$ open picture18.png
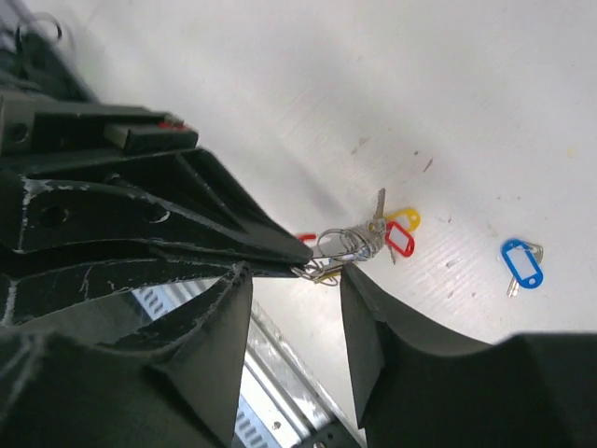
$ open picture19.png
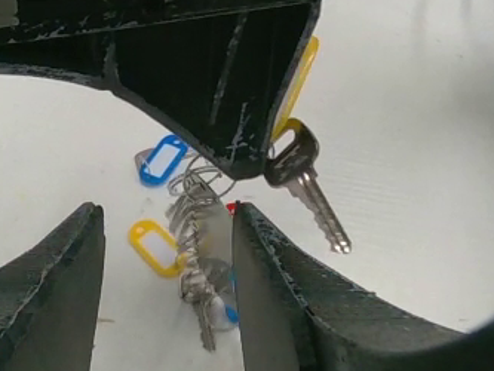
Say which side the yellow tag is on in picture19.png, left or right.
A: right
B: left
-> B
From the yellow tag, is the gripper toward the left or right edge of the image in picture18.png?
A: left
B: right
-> A
